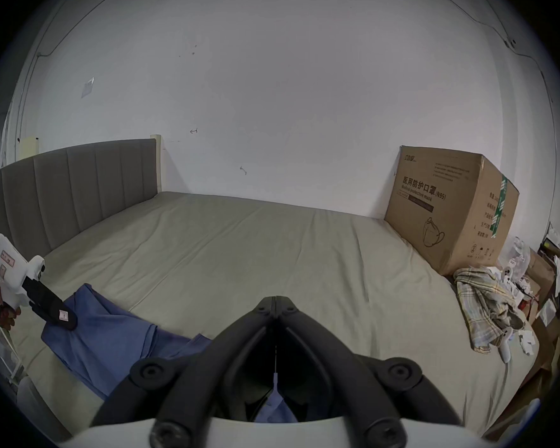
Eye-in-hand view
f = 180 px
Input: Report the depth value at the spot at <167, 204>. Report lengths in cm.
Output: About 81.0 cm.
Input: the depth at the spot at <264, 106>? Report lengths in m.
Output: It's 0.846 m away.
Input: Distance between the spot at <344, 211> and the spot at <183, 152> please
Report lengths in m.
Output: Estimated: 1.064 m.
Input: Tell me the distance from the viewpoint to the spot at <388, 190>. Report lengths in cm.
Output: Roughly 100.0 cm.
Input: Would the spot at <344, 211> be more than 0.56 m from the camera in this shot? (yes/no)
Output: yes
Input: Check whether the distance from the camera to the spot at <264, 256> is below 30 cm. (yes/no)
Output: no
